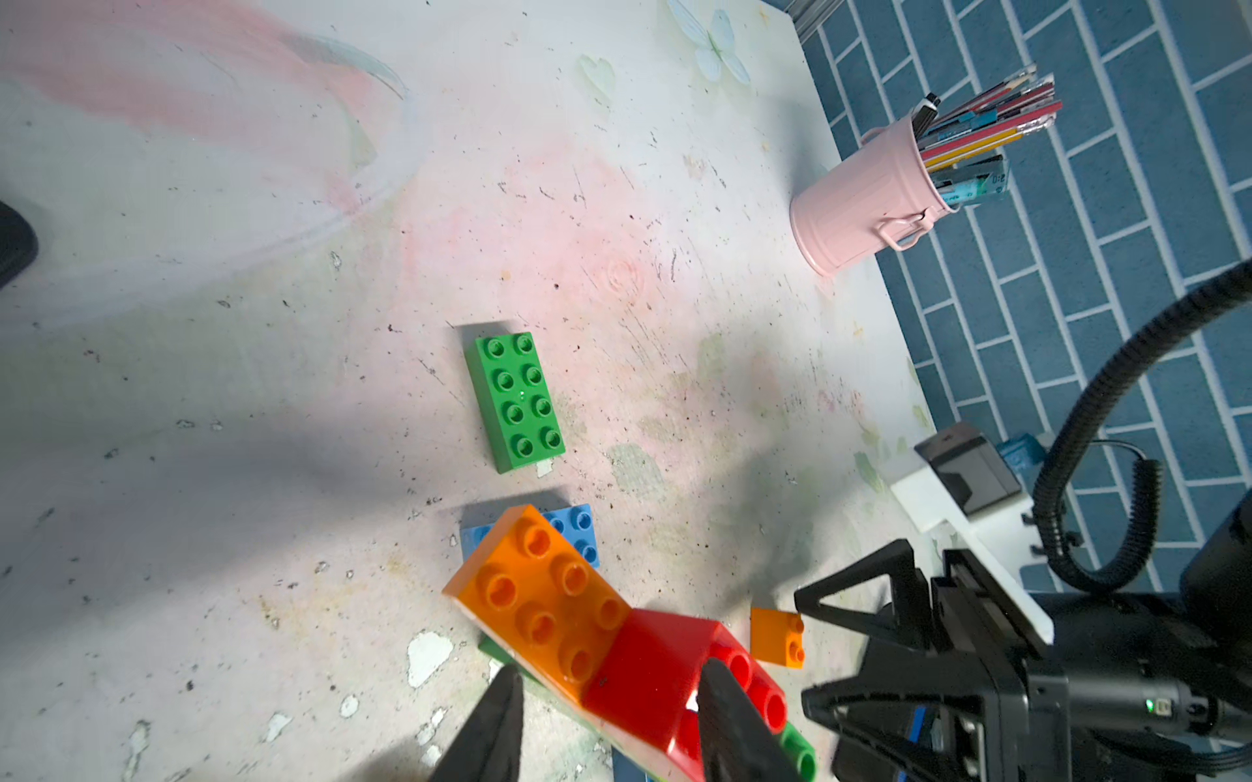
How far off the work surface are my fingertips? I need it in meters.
Approx. 0.135 meters
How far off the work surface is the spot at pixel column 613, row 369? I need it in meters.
Approx. 0.000 meters
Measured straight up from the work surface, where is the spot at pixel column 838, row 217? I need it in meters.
Approx. 0.044 meters
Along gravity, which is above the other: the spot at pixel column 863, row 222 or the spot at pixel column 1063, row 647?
The spot at pixel column 1063, row 647
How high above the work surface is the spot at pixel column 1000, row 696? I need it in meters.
Approx. 0.141 meters
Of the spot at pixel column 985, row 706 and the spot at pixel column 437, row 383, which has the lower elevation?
The spot at pixel column 437, row 383
